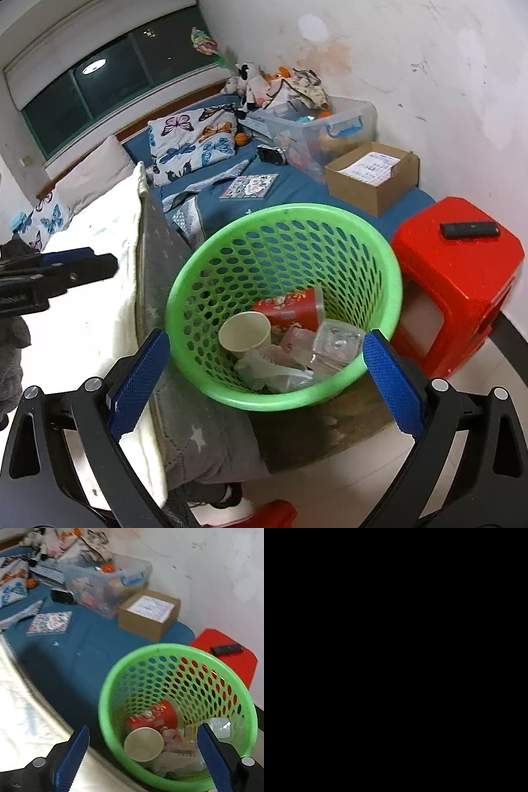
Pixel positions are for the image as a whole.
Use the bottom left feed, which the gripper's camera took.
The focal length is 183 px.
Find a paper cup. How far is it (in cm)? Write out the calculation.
Pixel: (144, 744)
Edge pixels: (128, 733), (159, 755)
Apparent size = √((159 - 128)² + (755 - 733)²) = 38 px
Actual size ≈ 6.9 cm
Distance from the camera = focal length · actual size / apparent size = 183 · 6.9 / 38 = 33.2 cm
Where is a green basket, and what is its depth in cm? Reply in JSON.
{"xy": [110, 714], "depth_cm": 25.6}
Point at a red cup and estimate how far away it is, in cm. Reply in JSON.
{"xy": [157, 716], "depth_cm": 38.5}
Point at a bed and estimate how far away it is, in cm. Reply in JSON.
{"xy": [71, 655], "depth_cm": 66.9}
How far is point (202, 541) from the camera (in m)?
0.580
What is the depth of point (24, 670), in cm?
60.8
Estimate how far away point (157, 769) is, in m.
0.296
